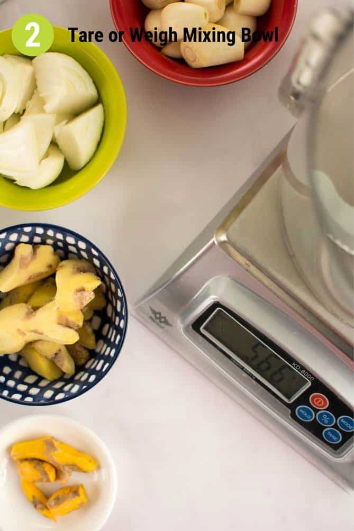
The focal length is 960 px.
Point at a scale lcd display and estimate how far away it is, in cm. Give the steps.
Location: (254, 355)
Edges: (209, 317), (300, 392)
Apparent span = √((300 - 209)² + (392 - 317)²) = 118 px
Actual span ≈ 6.3 cm
Depth = focal length · actual span / apparent span = 960 · 6.3 / 118 = 51.3 cm
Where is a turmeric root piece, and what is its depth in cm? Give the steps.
Location: (54, 454)
Edges: (12, 446), (98, 463)
Apparent span = √((98 - 12)² + (463 - 446)²) = 88 px
Actual span ≈ 5.1 cm
Depth = focal length · actual span / apparent span = 960 · 5.1 / 88 = 55.6 cm
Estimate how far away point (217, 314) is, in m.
0.511
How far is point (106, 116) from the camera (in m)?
0.543
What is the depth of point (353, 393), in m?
0.501
